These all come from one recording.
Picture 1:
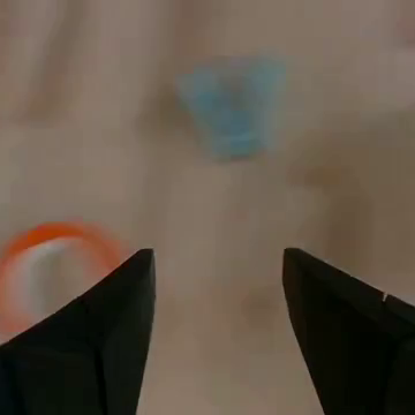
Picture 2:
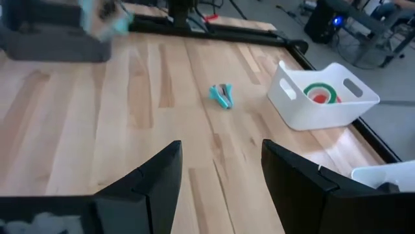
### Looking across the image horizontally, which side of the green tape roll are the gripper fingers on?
Left.

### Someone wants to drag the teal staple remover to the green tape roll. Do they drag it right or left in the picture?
Right.

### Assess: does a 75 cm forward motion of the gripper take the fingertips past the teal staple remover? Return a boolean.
True

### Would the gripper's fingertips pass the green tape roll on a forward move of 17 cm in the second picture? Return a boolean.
False

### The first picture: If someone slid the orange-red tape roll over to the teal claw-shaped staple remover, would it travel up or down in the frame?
Up.

